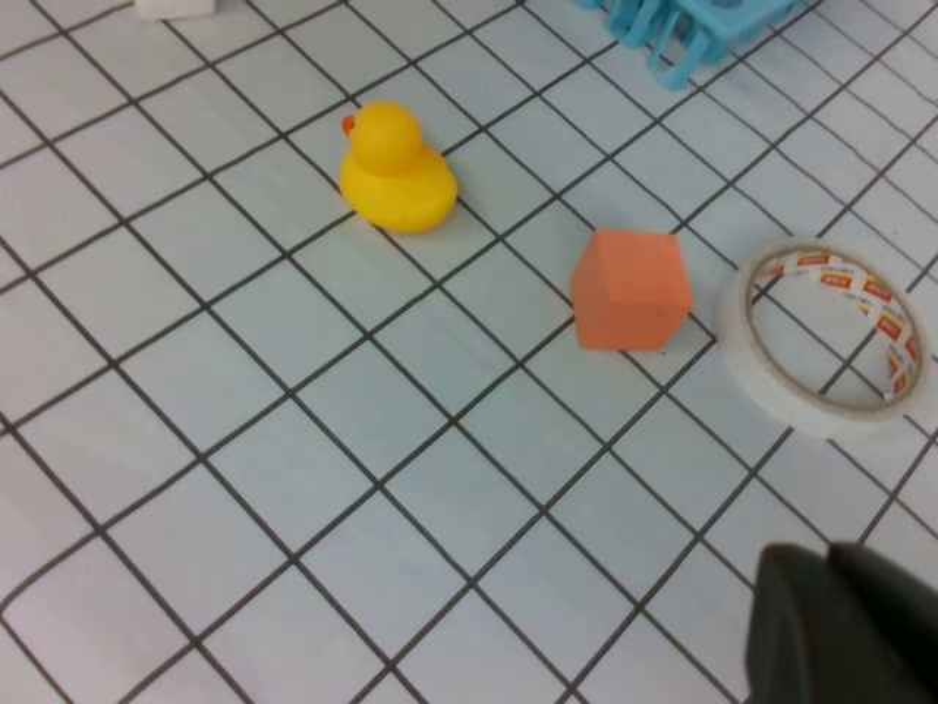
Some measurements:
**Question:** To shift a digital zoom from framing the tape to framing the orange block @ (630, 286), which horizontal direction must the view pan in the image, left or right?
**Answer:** left

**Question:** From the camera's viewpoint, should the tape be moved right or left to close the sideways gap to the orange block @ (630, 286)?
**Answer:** left

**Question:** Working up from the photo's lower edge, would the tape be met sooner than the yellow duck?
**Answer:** yes

